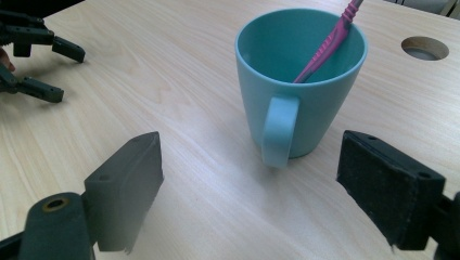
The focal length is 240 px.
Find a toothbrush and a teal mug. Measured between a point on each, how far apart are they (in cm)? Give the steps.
Toothbrush: at (337, 35), depth ≈ 16.5 cm
Teal mug: at (291, 109), depth ≈ 13.6 cm
Offset in the image plane ≈ 6.8 cm
Depth offset = 16.5 − 13.6 = 2.9 cm
Straight-line distance = √(offset in the image plane² + depth offset²) = √(6.8² + 2.9²) = 7.4 cm
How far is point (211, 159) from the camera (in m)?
0.228
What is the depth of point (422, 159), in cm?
20.6
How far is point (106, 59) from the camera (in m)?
0.349
